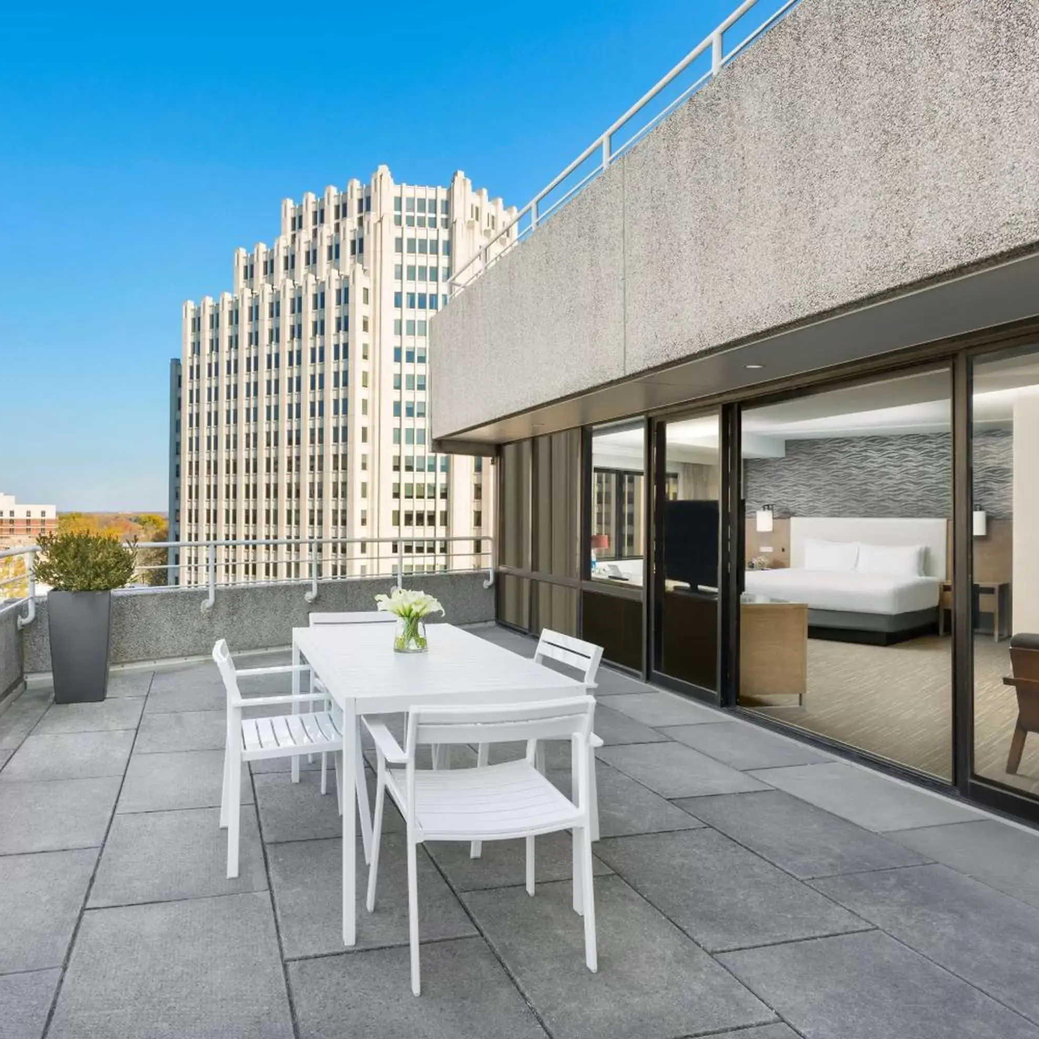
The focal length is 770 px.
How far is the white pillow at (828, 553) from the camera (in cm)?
522.7
